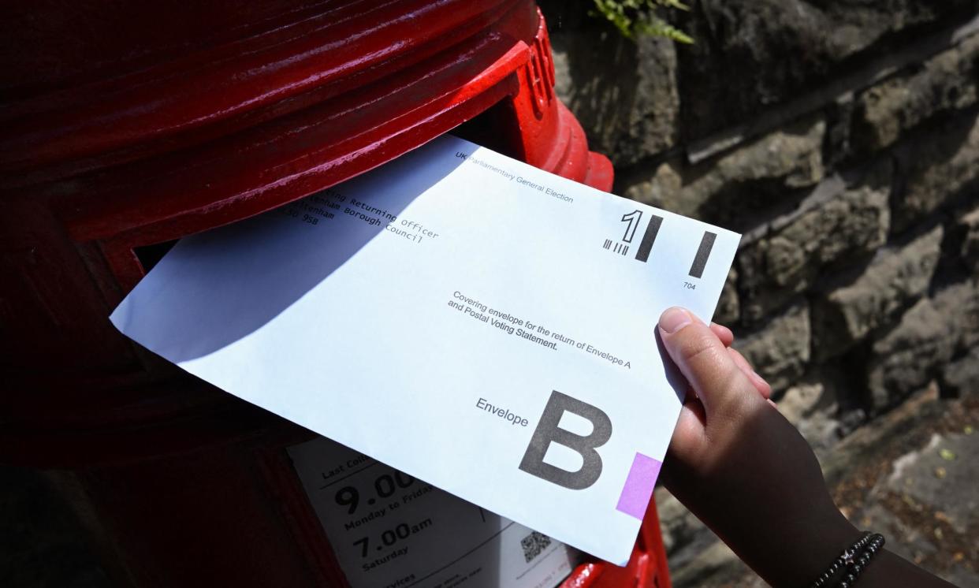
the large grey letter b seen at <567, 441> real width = 32 millimetres
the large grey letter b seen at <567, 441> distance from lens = 502 millimetres
